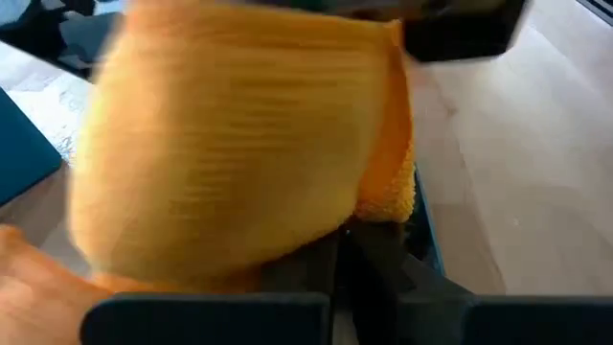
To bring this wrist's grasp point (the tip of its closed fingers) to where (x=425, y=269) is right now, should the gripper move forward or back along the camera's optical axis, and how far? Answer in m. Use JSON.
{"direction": "back", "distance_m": 0.043}

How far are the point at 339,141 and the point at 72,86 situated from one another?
0.694 feet

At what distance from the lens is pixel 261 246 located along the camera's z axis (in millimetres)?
75

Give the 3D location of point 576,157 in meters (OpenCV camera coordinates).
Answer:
(0.119, -0.008, 0.136)

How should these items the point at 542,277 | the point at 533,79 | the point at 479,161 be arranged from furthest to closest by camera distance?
the point at 533,79, the point at 479,161, the point at 542,277

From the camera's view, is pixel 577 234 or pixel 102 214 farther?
pixel 577 234

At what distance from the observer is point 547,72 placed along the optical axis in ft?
0.604

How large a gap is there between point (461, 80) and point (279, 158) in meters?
0.155

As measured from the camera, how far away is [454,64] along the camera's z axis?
7.66 inches

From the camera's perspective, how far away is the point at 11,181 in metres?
0.147

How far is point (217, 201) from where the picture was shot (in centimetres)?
6.9

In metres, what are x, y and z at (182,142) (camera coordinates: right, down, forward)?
(-0.027, -0.007, 0.066)

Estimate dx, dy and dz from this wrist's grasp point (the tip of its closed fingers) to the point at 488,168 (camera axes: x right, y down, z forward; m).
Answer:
(0.068, -0.022, 0.025)

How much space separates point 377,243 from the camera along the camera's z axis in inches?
3.18

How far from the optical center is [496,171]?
0.133 metres

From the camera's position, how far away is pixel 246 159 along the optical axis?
6.9 cm

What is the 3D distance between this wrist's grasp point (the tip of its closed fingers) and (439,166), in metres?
0.059

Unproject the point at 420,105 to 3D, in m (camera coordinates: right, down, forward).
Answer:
(0.060, -0.037, 0.167)

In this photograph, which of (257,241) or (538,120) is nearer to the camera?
(257,241)

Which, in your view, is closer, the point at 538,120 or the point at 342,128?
the point at 342,128

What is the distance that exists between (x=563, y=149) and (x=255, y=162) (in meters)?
0.146

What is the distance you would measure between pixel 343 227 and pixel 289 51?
5.0cm

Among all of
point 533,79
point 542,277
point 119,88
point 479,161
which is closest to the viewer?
point 119,88

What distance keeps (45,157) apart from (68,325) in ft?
0.413

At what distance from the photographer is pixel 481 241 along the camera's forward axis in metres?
0.111

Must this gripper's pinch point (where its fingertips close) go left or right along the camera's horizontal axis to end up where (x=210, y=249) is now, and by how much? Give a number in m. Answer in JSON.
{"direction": "left", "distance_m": 0.033}
